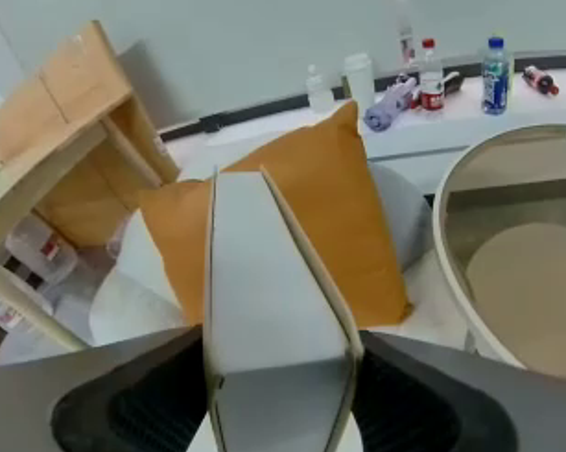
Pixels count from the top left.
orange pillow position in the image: column 323, row 214
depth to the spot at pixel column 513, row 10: 53.2cm
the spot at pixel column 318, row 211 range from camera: 43.0cm
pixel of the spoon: Spoon not found
